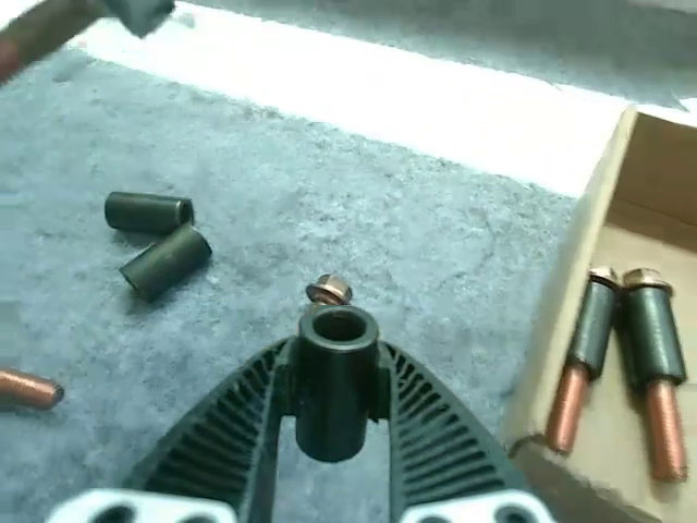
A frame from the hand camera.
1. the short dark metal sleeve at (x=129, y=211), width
17 mm
